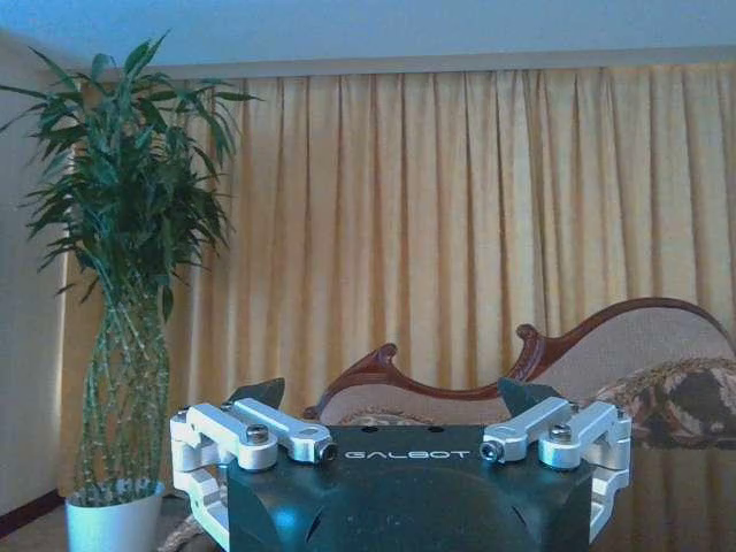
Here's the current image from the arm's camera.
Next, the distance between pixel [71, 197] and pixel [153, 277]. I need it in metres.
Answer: 0.415
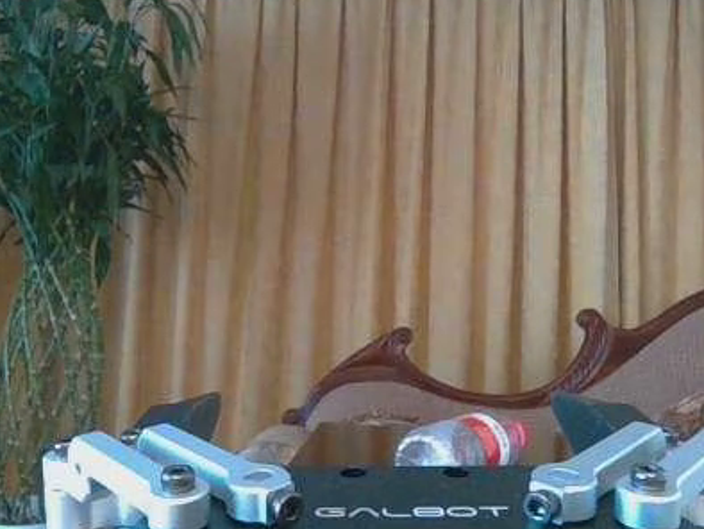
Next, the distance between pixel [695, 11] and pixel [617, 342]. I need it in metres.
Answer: 1.435
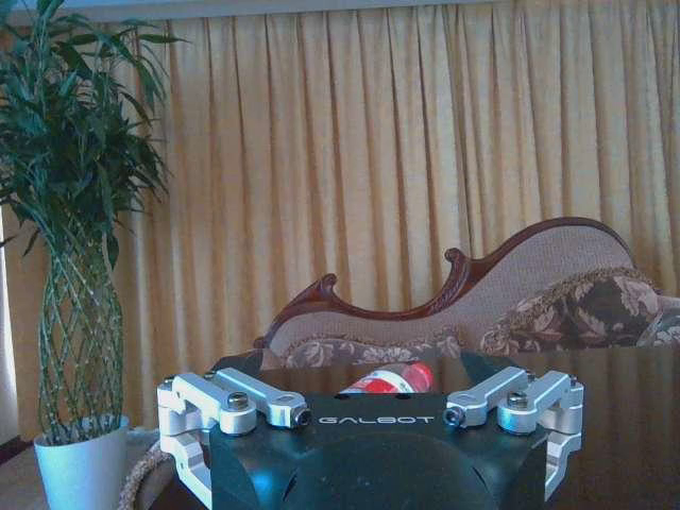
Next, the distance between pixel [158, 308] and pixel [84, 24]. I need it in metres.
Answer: 1.377
